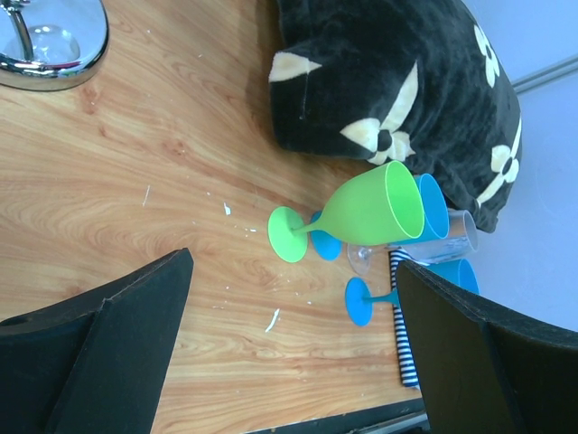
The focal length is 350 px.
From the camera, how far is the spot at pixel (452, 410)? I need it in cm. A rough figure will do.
Approximately 9 centimetres
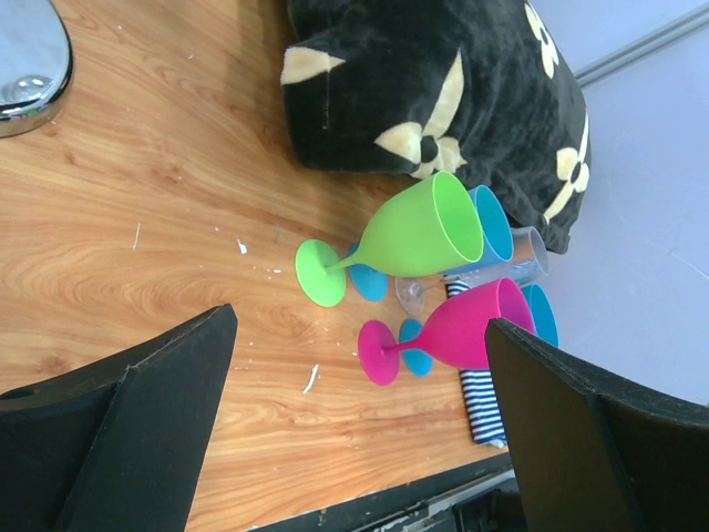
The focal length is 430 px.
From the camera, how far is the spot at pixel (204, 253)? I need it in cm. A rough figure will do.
Approximately 36 centimetres
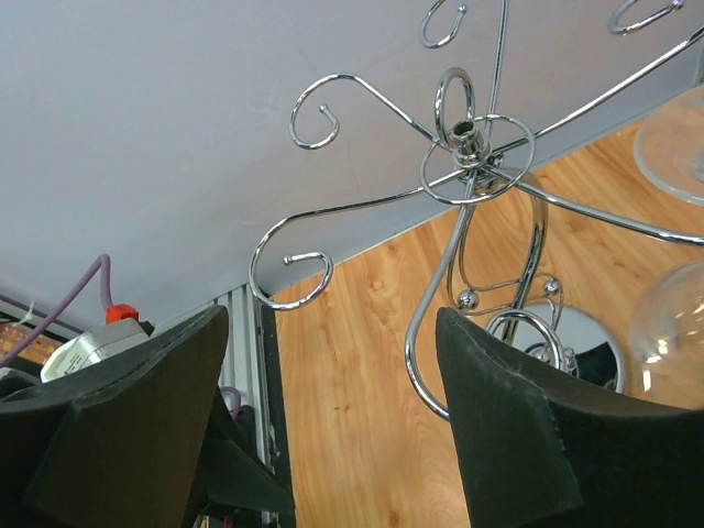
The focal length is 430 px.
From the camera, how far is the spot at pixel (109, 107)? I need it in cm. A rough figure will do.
Approximately 46 centimetres
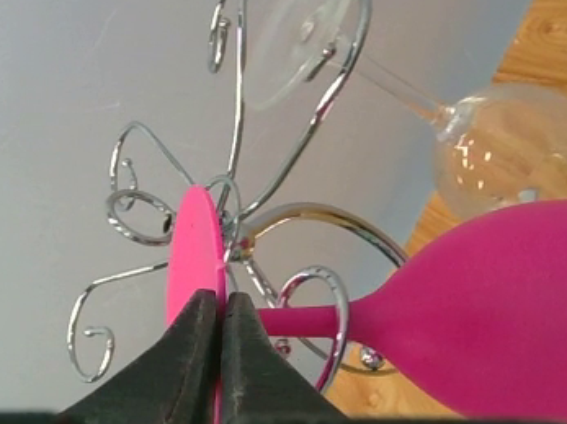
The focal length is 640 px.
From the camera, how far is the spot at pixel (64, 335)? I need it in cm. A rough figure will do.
Approximately 61 centimetres
